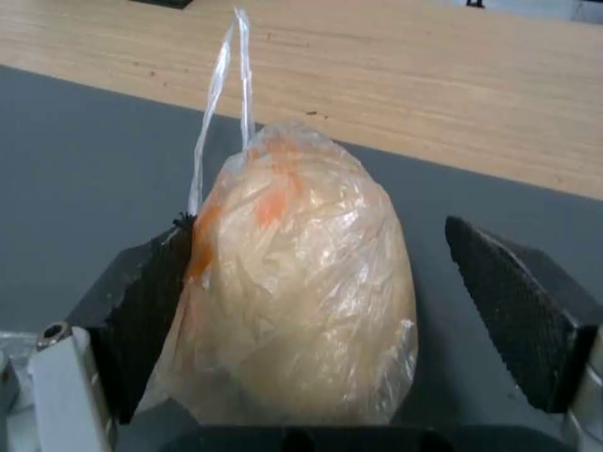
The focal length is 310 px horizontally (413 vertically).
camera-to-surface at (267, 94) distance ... 8.5 inches.
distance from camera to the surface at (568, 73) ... 9.9 inches.
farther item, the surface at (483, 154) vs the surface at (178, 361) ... The surface at (483, 154).
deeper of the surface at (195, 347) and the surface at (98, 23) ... The surface at (98, 23).
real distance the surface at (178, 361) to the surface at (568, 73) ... 12.9 inches.
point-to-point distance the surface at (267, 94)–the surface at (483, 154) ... 5.7 inches.
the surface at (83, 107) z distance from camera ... 7.8 inches.
